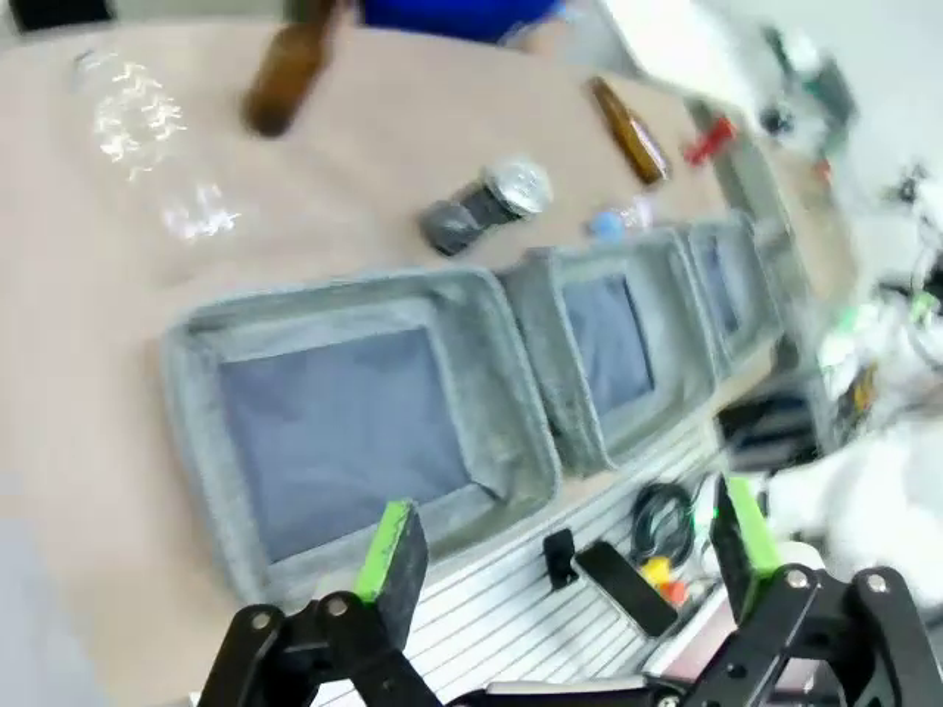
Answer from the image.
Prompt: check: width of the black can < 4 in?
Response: yep

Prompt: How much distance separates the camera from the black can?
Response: Roughly 18.0 in.

